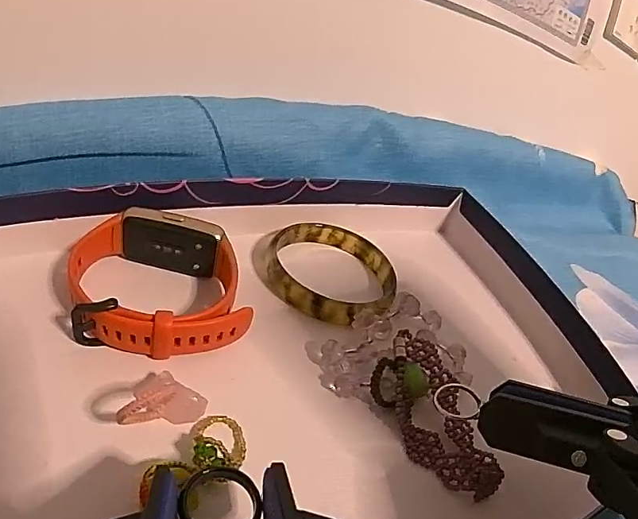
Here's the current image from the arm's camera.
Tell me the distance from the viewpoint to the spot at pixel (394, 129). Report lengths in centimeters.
It's 33.2 cm away.

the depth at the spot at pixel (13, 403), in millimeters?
Close to 129 mm.

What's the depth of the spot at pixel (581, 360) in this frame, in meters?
Looks like 0.216 m.

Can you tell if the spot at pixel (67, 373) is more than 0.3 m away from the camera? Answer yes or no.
No.

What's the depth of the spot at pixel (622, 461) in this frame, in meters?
Somewhere near 0.110 m.

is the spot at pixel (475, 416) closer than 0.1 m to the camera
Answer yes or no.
No.

